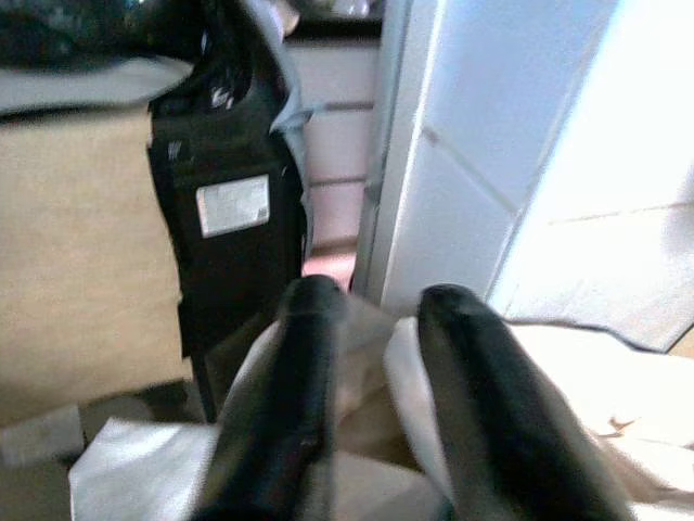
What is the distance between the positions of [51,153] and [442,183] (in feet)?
0.948

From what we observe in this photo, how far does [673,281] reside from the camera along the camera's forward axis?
342 millimetres

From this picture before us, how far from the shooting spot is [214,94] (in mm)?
389

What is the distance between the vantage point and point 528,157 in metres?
0.232

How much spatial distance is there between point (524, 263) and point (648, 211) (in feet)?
0.279

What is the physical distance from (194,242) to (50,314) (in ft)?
0.468

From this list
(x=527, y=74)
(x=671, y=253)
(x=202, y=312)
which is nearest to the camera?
(x=527, y=74)

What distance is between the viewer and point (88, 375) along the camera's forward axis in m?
0.451

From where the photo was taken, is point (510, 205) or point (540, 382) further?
point (510, 205)

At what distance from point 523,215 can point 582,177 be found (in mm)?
35

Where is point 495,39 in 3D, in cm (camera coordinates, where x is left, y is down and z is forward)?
(-8.2, -12.0, 24.2)

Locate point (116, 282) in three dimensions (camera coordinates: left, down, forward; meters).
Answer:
(0.212, 0.025, 0.401)

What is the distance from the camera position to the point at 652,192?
0.839ft

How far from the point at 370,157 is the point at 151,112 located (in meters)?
0.186

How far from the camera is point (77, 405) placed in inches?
18.46

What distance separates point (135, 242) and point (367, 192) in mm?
212

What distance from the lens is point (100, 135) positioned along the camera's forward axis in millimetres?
330

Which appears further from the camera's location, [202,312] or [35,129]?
[202,312]

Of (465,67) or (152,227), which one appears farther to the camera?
(152,227)

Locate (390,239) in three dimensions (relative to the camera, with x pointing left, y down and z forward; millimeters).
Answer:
(-41, -15, 414)

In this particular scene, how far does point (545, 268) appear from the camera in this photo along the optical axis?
0.898 ft

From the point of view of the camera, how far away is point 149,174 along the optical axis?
0.357 m

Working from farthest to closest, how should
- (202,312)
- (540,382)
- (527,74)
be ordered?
(202,312) > (527,74) > (540,382)
